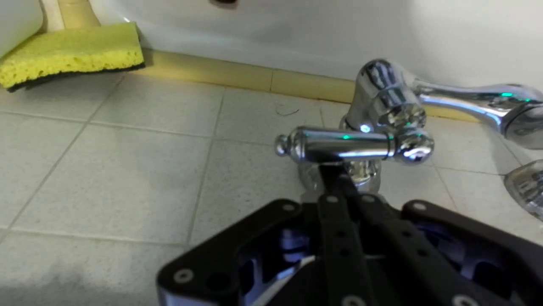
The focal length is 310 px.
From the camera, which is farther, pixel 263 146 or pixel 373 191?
pixel 263 146

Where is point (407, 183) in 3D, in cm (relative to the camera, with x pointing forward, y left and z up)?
(28.2, -12.2, -2.7)

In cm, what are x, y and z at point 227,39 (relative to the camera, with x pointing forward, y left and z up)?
(35.4, 5.2, 13.0)

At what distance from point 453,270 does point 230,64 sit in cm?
32.4

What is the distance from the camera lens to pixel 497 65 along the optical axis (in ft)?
1.59

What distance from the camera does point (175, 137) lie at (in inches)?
11.01

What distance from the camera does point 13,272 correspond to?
0.17m

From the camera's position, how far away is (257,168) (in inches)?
10.48

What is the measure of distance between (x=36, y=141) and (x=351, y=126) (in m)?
0.25

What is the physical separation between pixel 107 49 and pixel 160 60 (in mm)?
73

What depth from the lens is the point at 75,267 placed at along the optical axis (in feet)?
0.60

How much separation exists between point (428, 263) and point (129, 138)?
0.25 meters

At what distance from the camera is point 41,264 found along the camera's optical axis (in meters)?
0.18

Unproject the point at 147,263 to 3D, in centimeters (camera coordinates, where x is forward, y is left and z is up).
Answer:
(19.1, 7.7, -6.7)

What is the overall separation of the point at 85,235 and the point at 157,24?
0.785ft

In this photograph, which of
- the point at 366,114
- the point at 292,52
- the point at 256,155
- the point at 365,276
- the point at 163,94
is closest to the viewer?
the point at 365,276

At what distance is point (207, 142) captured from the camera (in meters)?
0.28

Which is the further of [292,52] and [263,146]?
[292,52]

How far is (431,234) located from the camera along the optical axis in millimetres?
112

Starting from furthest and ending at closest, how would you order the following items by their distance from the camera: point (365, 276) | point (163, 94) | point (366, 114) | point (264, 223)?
point (163, 94)
point (366, 114)
point (264, 223)
point (365, 276)

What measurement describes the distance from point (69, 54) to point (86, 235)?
6.53 inches

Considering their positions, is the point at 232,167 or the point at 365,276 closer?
the point at 365,276

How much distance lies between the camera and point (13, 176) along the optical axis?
0.22m
